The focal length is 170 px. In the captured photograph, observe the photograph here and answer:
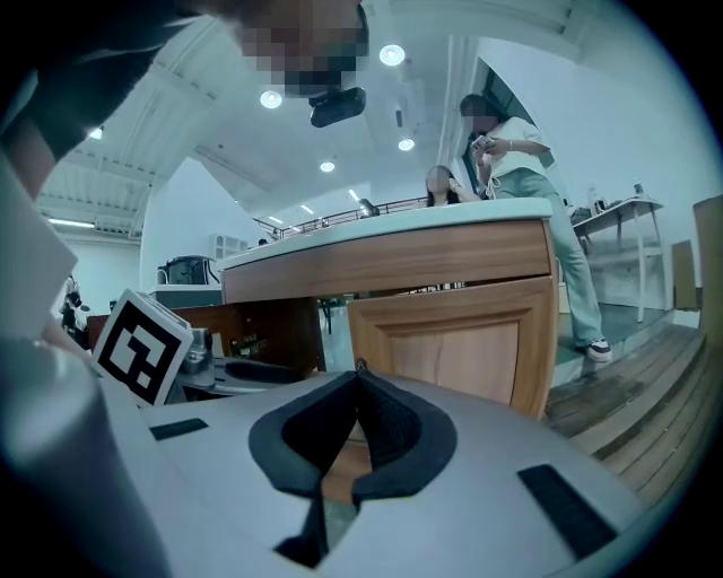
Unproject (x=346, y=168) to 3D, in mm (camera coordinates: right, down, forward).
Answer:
(-514, -4318, 5712)

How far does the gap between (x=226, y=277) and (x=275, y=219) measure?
8.49 meters

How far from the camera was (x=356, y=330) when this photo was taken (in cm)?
21.6

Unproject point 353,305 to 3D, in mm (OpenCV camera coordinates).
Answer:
(-9, 27, 217)

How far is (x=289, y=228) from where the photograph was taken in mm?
7280

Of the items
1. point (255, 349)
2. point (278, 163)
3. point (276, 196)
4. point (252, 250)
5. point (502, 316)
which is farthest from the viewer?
point (276, 196)

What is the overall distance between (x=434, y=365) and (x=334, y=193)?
24.666ft

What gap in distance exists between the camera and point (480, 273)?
178 mm

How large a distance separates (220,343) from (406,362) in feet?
1.04

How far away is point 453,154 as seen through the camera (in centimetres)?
435.5

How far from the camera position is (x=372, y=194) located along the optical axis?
6.29 meters

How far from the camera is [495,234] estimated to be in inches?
6.73

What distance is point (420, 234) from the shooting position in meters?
0.20

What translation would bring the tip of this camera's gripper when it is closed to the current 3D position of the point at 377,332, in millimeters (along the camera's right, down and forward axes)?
(29, 8, 103)

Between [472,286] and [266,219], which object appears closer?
[472,286]

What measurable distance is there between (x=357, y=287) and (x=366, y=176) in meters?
7.28

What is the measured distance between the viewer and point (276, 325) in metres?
0.42

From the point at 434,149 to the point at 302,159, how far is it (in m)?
4.58

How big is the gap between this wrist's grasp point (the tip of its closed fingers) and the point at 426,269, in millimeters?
143

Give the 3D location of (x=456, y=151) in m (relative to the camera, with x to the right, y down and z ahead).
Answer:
(3.041, -4.153, 4.169)

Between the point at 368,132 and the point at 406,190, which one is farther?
the point at 406,190

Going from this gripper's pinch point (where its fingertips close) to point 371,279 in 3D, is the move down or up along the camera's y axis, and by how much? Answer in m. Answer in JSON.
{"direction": "up", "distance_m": 0.059}

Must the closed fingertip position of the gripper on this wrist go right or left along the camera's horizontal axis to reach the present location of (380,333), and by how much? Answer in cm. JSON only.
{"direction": "right", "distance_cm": 3.2}

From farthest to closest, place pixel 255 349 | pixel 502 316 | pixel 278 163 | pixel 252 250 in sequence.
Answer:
pixel 278 163, pixel 255 349, pixel 252 250, pixel 502 316

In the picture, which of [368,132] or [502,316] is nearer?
[502,316]

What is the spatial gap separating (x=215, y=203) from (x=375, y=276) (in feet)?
15.56

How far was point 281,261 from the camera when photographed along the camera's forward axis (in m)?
0.25
